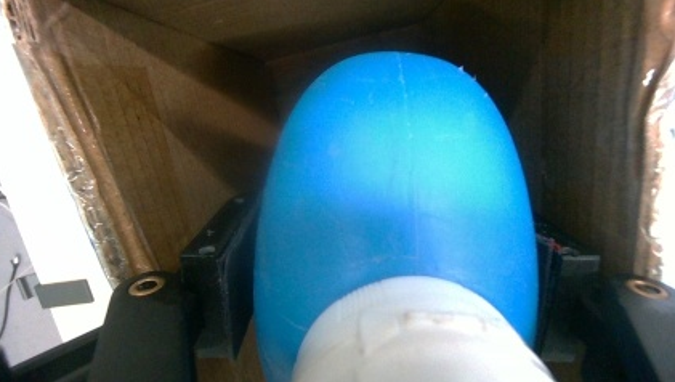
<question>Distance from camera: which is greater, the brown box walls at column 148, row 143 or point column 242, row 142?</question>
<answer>Point column 242, row 142.</answer>
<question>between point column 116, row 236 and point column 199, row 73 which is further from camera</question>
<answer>Point column 199, row 73.</answer>
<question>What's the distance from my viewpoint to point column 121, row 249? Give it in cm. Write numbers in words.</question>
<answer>Seven centimetres.</answer>
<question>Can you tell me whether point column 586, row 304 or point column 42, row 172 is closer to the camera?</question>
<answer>Point column 586, row 304.</answer>
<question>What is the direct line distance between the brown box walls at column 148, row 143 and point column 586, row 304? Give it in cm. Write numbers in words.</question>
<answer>Ten centimetres.</answer>
